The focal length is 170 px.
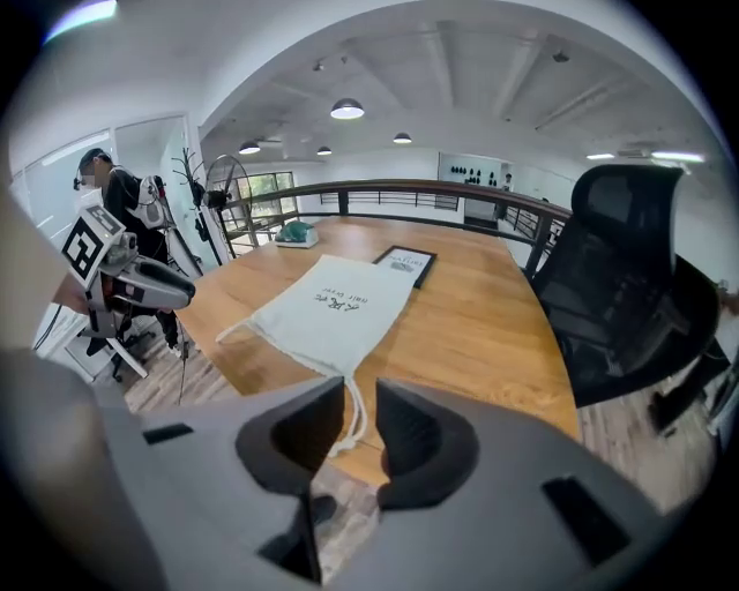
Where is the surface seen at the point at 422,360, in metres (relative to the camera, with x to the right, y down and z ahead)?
(0.089, 0.097, 0.240)

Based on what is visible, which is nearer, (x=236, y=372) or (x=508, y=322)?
(x=236, y=372)

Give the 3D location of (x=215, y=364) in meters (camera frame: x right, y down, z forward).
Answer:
(-0.246, 0.117, 0.231)

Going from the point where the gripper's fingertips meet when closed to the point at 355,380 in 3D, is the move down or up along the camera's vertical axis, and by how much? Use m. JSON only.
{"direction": "down", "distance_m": 0.061}

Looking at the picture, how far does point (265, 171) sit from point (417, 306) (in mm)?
7369

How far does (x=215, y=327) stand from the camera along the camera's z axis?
0.301 metres

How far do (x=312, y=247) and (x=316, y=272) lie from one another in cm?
24.2

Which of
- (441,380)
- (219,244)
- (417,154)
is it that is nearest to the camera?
(441,380)

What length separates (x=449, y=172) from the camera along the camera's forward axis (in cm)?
510.6

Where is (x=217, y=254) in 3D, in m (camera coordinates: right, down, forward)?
(-1.788, -0.504, 1.781)

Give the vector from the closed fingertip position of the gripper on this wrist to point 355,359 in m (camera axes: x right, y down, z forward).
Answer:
(-0.002, 0.036, 0.124)

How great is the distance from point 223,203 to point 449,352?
6.278 ft

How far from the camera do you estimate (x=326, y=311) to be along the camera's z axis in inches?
12.67

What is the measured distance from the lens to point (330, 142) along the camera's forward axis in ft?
17.344

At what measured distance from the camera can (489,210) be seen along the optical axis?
5.176 m

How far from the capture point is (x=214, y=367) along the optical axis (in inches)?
8.86

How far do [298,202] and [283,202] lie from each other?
2.155ft

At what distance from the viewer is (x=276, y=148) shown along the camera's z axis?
3998mm

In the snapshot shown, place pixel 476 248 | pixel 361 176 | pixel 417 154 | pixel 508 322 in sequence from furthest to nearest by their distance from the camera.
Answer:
pixel 361 176 > pixel 417 154 > pixel 476 248 > pixel 508 322

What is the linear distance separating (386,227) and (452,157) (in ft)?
21.895

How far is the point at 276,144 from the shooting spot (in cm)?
375.3

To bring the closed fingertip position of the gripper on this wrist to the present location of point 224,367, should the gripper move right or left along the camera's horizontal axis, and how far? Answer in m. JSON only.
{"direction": "left", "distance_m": 0.214}

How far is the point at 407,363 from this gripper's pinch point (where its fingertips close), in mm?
158

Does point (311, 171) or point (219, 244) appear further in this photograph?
point (311, 171)

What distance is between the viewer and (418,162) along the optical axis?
500.7 centimetres

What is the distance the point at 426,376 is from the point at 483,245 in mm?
668

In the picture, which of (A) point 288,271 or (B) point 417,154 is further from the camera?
(B) point 417,154
